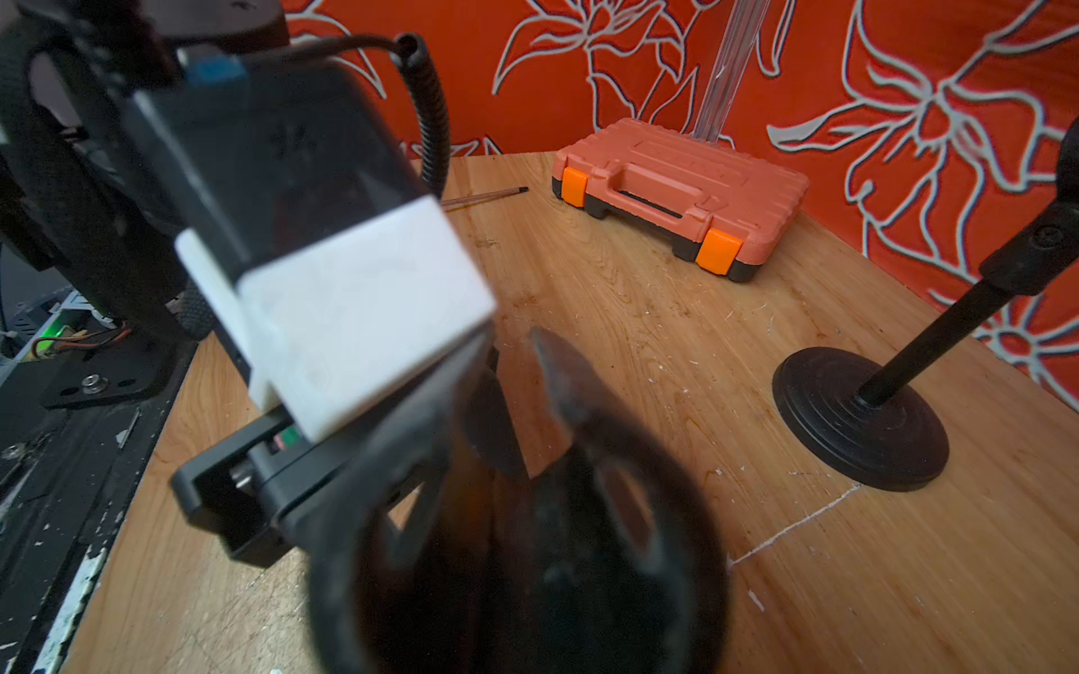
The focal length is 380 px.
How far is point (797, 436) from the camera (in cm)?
28.6
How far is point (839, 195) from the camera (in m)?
0.51
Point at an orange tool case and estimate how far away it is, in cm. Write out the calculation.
Pixel: (725, 200)
Edge pixels: (569, 146), (782, 233)
Apparent size = √((782 − 569)² + (233 − 146)²) = 230 px
True size ≈ 26.4 cm
Distance from the camera = focal length × true size / apparent size = 380 × 26.4 / 230 = 43.6 cm
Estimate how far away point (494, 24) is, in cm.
53.3
